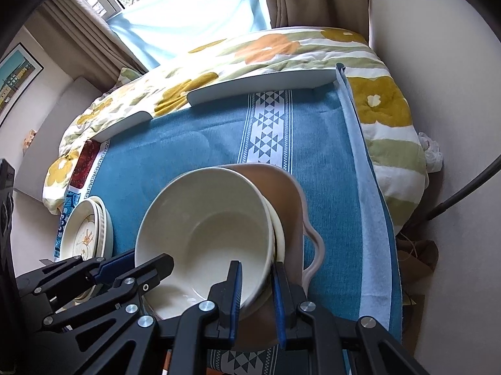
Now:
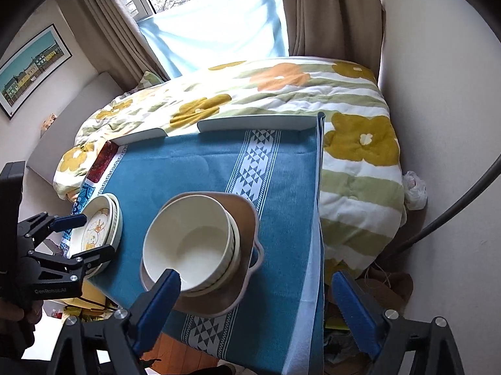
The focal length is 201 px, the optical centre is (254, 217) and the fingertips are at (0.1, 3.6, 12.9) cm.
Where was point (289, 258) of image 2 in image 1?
[340, 244]
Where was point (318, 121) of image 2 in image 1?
[339, 72]
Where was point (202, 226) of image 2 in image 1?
[217, 213]
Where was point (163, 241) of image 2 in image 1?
[163, 244]
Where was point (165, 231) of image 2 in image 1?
[164, 229]
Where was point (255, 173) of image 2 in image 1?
[270, 140]
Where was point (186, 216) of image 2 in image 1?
[191, 202]
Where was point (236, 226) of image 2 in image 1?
[270, 205]
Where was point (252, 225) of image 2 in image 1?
[294, 201]
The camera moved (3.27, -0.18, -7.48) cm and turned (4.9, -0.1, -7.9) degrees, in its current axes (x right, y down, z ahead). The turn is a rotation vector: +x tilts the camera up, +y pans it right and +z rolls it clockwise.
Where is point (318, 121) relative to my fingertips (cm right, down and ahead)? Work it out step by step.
Same point in image 1: (339, 72)
Lens distortion: too large to triangulate
Depth ~ 28.3 cm
Right of the camera ~ 10.3 cm
Down from the camera ~ -15.4 cm
From the fingertips = (right, down, depth) - fingertips = (10.3, -15.4, 28.3) - (0.1, 3.6, 12.9) = (10.2, -19.0, 15.4) cm
Between the fingers? no
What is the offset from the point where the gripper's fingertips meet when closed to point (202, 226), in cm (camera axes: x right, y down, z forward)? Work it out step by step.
Same point in image 1: (217, 213)
Lens distortion: small
Corrected for the turn = (217, 213) rotated by (-4.9, 0.1, 7.9) degrees = (217, 225)
Parallax in x = 217 - 202 = 15 px
Pixels from centre = 217 - 254 = -37 px
Depth = (focal length * move right - pixels from centre * move ahead) / parallax = (201 * 3.27 - (-37) * (-7.48)) / 15 = (657.27 - 276.76) / 15 = 380.51 / 15 = 25.4 cm
Right of the camera ~ -6.7 cm
Down from the camera ~ 1.1 cm
From the fingertips = (right, down, depth) - fingertips = (-6.7, 1.1, 25.4) - (0.1, 3.6, 12.9) = (-6.8, -2.5, 12.5) cm
Between the fingers? no
